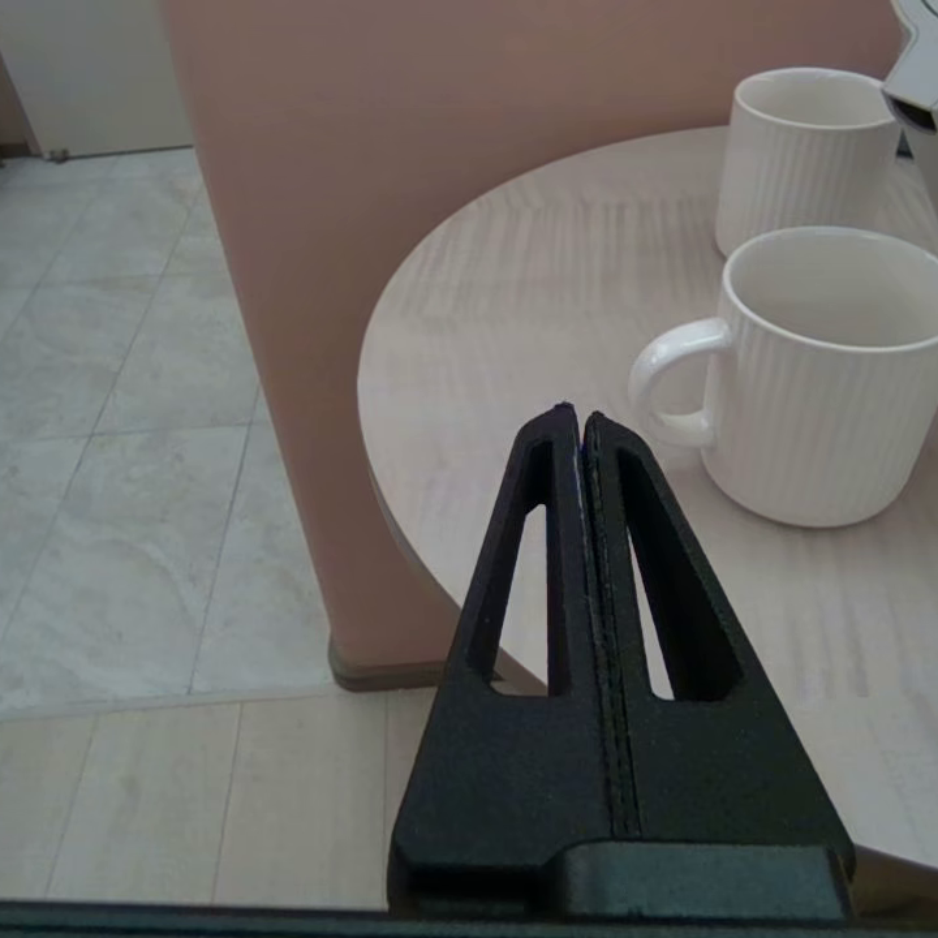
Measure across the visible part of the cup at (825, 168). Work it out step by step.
Real size ≈ 8.8 cm
Opposite edges: (723, 155), (887, 176)
Apparent size = √((887 − 723)² + (176 − 155)²) = 165 px
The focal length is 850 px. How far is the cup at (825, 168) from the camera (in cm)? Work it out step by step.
Depth = focal length × real size / apparent size = 850 × 8.8 / 165 = 45.3 cm
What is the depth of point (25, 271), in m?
1.75
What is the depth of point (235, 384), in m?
1.52
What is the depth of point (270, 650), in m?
1.12
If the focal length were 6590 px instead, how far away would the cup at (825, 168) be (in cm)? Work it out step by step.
Depth = focal length × real size / apparent size = 6590 × 8.8 / 165 = 351.5 cm
